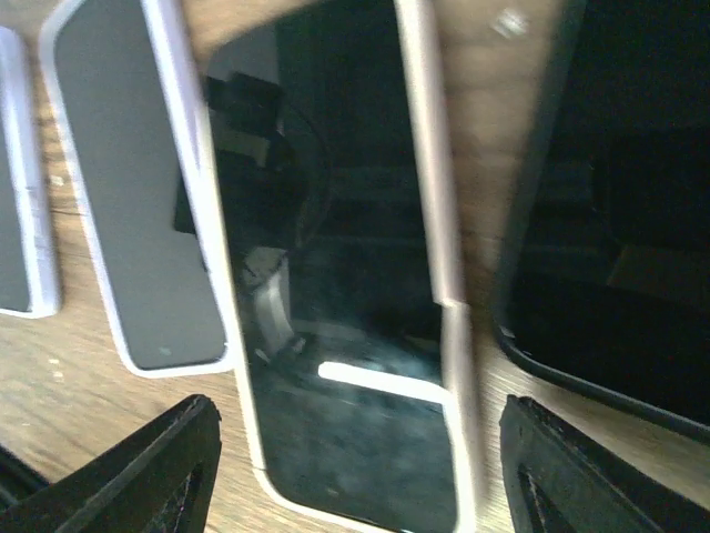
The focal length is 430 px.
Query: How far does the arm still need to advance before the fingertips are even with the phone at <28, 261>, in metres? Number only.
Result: 0.132
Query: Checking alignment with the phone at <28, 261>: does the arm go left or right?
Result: left
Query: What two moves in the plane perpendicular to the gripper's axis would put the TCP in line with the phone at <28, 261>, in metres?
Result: 0.175 left / 0.022 down
